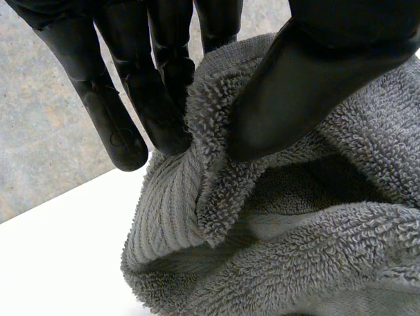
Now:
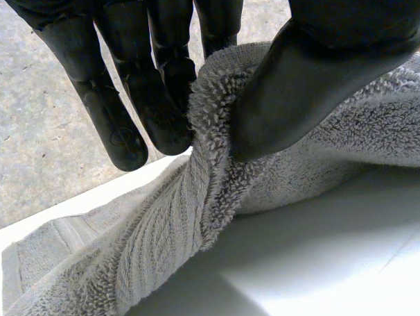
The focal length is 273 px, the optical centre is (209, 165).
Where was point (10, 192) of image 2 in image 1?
[89, 152]
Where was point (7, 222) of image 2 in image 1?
[88, 177]
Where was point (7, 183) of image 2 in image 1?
[85, 144]
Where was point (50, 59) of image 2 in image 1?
hidden
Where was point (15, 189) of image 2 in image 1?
[92, 149]
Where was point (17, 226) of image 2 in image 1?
[97, 180]
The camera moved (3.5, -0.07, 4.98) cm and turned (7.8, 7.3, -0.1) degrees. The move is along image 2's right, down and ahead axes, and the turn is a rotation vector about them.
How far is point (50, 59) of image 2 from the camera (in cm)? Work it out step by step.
Match in image 1: hidden, so can't triangulate
Estimated depth ≈ 52.1 cm
